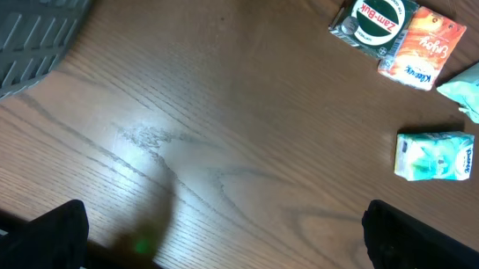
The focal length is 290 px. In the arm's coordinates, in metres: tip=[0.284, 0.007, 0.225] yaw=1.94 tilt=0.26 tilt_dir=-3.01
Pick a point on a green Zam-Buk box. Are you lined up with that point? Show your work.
Green Zam-Buk box: at (376, 11)
Spot straight below the gripper: (209, 104)
Gap right in the image ≈ 0.167 m
Gap up in the image ≈ 0.099 m
Image right, in the arm's axes = (cos(yaw), sin(yaw)) = (cos(1.94), sin(1.94)) = (-0.361, 0.933)
Image up, in the arm's axes = (-sin(yaw), cos(yaw)) = (-0.933, -0.361)
Move = gap right × image right + gap up × image up = 0.167 × (-0.361, 0.933) + 0.099 × (-0.933, -0.361) = (-0.153, 0.120) m
Target = tip + move = (0.284, 0.007) + (-0.153, 0.120) = (0.131, 0.127) m
Length of the move = √((-0.153)² + 0.120²) = 0.194 m
Lined up (within 0.02 m)? 0.194 ≥ 0.02, so no
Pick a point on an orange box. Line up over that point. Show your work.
Orange box: at (411, 64)
Spot straight below the gripper: (209, 104)
Gap right in the image ≈ 0.209 m
Gap up in the image ≈ 0.047 m
Image right, in the arm's axes = (cos(yaw), sin(yaw)) = (cos(1.94), sin(1.94)) = (-0.361, 0.933)
Image up, in the arm's axes = (-sin(yaw), cos(yaw)) = (-0.933, -0.361)
Move = gap right × image right + gap up × image up = 0.209 × (-0.361, 0.933) + 0.047 × (-0.933, -0.361) = (-0.119, 0.178) m
Target = tip + move = (0.284, 0.007) + (-0.119, 0.178) = (0.165, 0.185) m
Length of the move = √((-0.119)² + 0.178²) = 0.214 m
Lined up before the move (within 0.02 m)? 0.214 ≥ 0.02, so no
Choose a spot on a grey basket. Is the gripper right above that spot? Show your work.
Grey basket: at (16, 0)
Spot straight below the gripper: (209, 104)
Gap right in the image ≈ -0.116 m
Gap up in the image ≈ 0.085 m
Image right, in the arm's axes = (cos(yaw), sin(yaw)) = (cos(1.94), sin(1.94)) = (-0.361, 0.933)
Image up, in the arm's axes = (-sin(yaw), cos(yaw)) = (-0.933, -0.361)
Move = gap right × image right + gap up × image up = -0.116 × (-0.361, 0.933) + 0.085 × (-0.933, -0.361) = (-0.037, -0.139) m
Target = tip + move = (0.284, 0.007) + (-0.037, -0.139) = (0.247, -0.132) m
Length of the move = √((-0.037)² + (-0.139)²) = 0.144 m
Lined up (within 0.02 m)? 0.144 ≥ 0.02, so no
